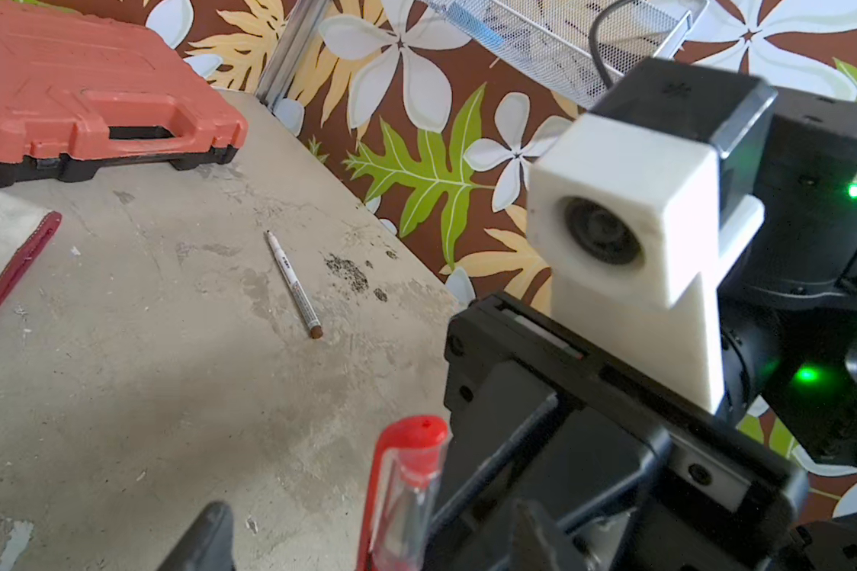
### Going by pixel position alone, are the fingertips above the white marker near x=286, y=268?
no

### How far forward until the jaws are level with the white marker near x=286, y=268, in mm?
approximately 371mm

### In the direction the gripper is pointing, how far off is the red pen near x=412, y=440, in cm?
approximately 0.6cm

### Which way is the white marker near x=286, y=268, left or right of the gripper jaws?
left

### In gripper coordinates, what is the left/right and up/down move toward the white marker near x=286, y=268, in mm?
83mm to the left and 158mm down

